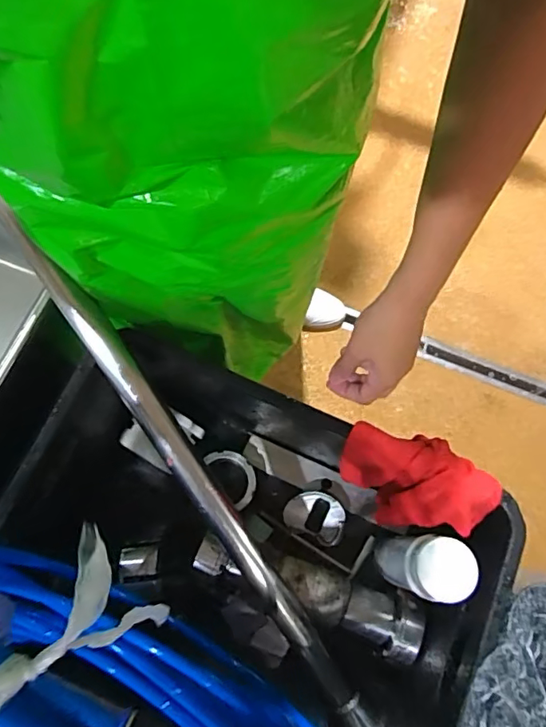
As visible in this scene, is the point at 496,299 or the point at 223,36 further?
the point at 496,299

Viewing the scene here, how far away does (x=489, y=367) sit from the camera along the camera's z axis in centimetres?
139.5

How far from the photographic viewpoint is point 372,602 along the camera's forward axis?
0.700 meters

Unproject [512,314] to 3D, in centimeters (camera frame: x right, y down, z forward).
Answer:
(63.7, -13.1, 141.6)

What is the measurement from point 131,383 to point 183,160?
336mm

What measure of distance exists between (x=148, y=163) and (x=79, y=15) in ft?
0.343

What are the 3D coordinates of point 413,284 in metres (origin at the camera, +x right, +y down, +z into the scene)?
(0.114, -0.064, 0.436)

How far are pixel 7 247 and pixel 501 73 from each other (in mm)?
1029

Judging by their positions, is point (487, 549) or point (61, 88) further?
point (487, 549)

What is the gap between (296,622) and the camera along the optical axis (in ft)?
2.105

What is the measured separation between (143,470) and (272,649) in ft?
1.024

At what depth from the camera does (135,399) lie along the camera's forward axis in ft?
1.957

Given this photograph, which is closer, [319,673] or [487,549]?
[487,549]

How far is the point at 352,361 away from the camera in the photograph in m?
0.505

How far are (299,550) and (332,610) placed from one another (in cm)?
11.4

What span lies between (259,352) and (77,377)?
1.454ft

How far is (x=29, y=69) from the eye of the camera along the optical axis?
0.217 metres

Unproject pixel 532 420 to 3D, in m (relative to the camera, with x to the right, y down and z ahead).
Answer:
(0.657, 0.144, 1.349)

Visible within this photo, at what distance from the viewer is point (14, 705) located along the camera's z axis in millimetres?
250

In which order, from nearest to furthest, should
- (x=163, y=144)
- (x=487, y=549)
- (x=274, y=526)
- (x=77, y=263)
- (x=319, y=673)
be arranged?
(x=163, y=144), (x=77, y=263), (x=487, y=549), (x=319, y=673), (x=274, y=526)

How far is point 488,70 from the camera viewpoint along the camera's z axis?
0.343 metres

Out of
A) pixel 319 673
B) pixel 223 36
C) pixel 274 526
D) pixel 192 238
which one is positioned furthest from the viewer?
pixel 274 526

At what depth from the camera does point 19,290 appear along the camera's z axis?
1.092 m
